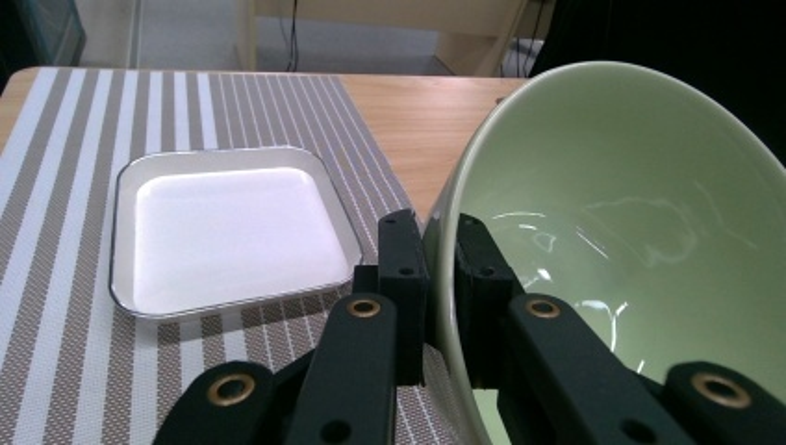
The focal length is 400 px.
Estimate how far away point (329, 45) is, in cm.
215.3
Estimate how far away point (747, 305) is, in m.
0.124
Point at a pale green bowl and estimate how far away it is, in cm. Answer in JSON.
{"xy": [620, 184], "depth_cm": 14.8}
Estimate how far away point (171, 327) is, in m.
0.231
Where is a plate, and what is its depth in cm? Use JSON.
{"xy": [236, 238], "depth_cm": 28.7}
